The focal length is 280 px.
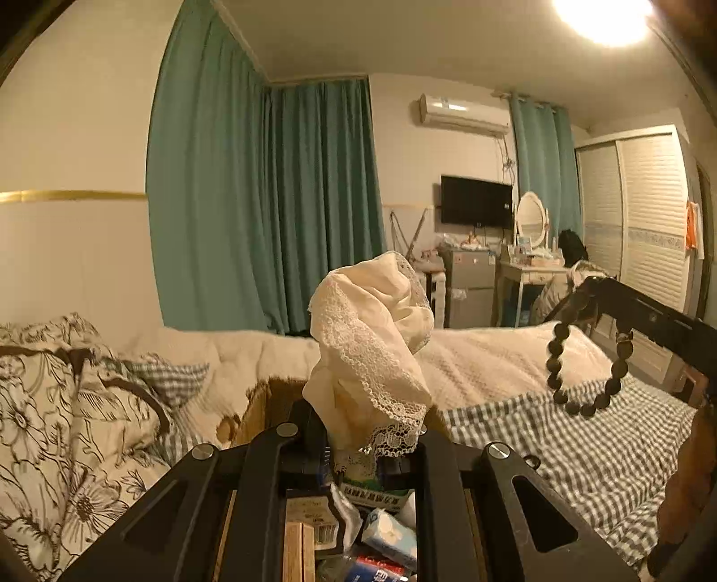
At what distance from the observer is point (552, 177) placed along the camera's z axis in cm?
195.8

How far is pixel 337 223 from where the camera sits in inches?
89.71

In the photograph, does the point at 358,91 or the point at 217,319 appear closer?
the point at 217,319

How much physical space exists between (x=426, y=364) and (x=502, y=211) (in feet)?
7.209

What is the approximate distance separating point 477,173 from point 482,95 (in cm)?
90.1

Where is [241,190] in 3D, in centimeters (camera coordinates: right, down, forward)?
(-67.9, -75.4, 157.9)

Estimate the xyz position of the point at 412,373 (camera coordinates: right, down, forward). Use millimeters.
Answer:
(20, 20, 82)

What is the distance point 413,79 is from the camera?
1850 mm

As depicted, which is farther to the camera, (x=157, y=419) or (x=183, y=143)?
(x=183, y=143)

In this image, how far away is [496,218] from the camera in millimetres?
2131

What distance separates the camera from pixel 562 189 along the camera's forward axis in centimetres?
197.5

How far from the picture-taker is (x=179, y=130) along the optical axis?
806 mm

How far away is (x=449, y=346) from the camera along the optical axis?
617 mm

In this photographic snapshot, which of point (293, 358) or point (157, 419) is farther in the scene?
point (293, 358)

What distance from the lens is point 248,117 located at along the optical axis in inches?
61.62

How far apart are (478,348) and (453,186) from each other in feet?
6.422

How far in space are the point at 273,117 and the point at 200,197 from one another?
1467 mm

